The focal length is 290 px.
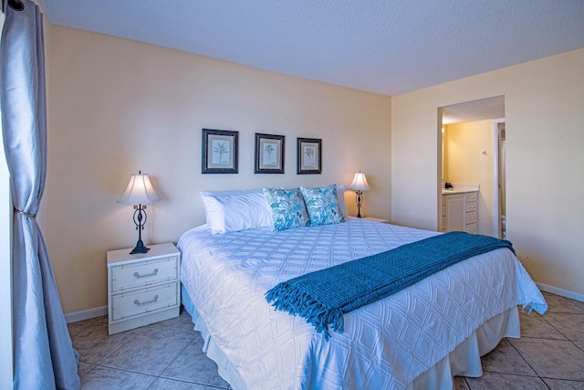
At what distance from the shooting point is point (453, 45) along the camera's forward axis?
8.75 feet

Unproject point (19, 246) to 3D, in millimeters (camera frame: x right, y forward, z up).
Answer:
(-1364, 1449, -256)

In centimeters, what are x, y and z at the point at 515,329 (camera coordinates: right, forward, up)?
(159, 206, -95)

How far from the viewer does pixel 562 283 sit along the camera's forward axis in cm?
294

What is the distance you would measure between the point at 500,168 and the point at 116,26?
5652 millimetres

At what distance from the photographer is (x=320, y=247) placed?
82.1 inches

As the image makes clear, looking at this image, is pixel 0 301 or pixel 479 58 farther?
pixel 479 58

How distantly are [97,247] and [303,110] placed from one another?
2.61m

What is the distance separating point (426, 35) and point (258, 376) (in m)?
2.77

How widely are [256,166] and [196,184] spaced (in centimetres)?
70

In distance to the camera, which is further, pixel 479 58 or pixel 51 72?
pixel 479 58

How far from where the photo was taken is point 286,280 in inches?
56.6

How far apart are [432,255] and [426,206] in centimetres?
259

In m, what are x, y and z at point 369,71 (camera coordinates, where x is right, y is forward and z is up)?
(0.89, 3.36, 1.43)

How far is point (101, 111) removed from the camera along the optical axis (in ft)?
8.11

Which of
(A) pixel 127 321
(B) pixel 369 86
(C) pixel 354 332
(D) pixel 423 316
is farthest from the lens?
(B) pixel 369 86

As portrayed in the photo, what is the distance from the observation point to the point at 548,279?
3031 millimetres

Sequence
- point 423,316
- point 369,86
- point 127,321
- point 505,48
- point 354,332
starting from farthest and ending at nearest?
point 369,86 > point 505,48 > point 127,321 > point 423,316 > point 354,332

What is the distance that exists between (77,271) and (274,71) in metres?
2.77

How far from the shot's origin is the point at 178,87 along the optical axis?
279cm

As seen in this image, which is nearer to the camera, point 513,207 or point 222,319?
point 222,319

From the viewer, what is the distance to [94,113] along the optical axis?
96.3 inches

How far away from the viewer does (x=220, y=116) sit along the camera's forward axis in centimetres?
302
